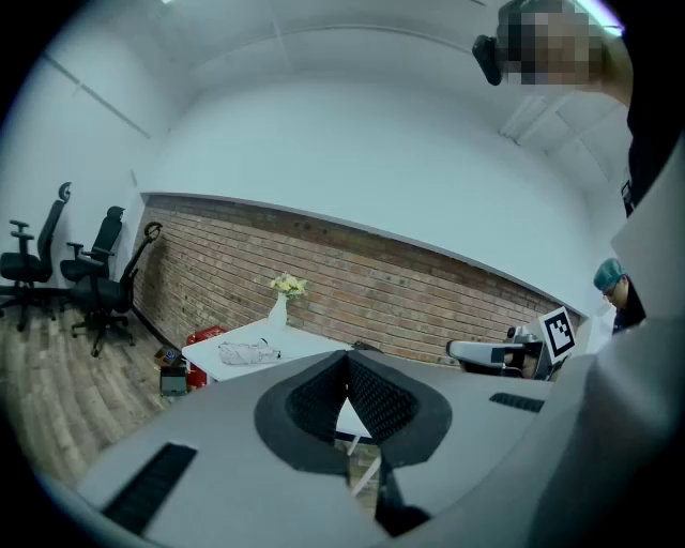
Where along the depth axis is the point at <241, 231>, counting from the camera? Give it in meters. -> Roughly 0.998 meters
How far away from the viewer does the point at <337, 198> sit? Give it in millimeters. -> Roughly 826 millimeters
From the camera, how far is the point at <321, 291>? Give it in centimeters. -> Roughly 94.0 centimeters
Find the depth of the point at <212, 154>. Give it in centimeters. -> Roughly 90.7 centimeters
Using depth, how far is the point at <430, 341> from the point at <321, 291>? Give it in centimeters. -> Roughly 73.9 centimeters
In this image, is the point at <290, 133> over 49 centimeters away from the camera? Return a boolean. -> True
